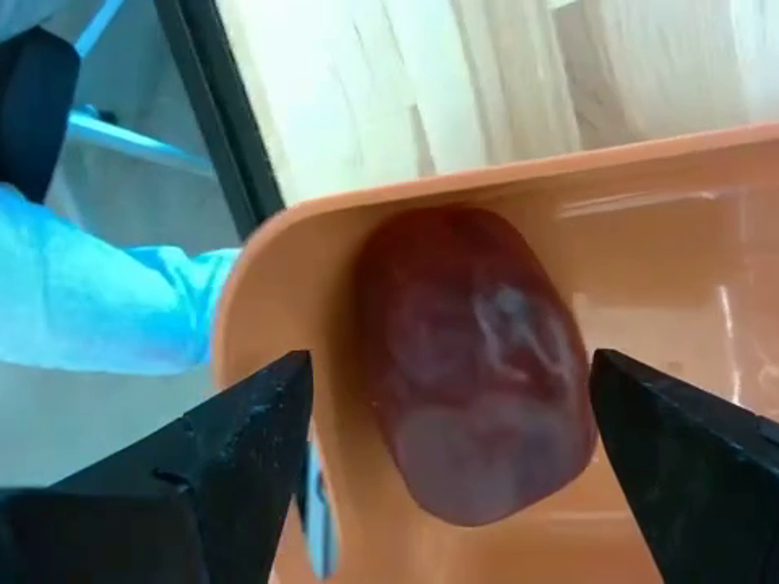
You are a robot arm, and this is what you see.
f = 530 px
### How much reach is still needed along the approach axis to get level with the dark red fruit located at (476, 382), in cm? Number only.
0.8

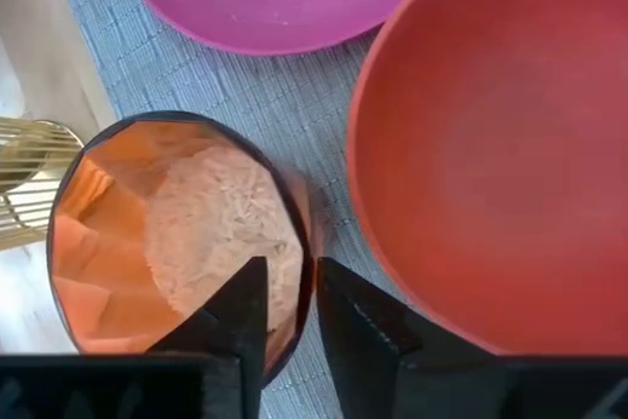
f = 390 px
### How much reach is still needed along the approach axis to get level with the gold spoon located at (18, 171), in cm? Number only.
10.8

